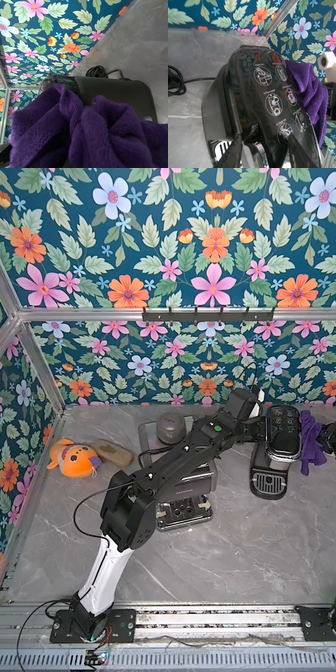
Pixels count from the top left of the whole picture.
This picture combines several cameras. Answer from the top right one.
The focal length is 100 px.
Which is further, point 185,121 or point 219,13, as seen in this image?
point 219,13

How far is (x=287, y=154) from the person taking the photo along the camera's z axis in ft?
0.29

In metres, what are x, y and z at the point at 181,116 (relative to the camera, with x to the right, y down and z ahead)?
(-0.168, 0.074, 0.261)

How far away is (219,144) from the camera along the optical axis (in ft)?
0.84

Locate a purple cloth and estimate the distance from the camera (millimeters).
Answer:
(310, 90), 118 millimeters

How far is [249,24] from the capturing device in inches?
18.78

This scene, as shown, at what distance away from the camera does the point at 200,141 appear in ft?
0.85

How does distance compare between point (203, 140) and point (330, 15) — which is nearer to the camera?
point (203, 140)

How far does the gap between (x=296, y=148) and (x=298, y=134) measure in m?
0.03

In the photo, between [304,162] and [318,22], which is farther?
[318,22]

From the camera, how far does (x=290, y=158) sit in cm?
7.7

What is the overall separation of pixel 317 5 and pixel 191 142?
608 mm

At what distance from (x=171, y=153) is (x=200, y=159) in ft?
0.19

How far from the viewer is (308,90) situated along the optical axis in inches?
4.66

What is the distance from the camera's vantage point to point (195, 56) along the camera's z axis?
0.33 m

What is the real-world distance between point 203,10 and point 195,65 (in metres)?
0.17

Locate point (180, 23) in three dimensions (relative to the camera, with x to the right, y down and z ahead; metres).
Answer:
(-0.225, -0.182, 0.348)

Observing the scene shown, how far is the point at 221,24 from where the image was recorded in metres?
0.41
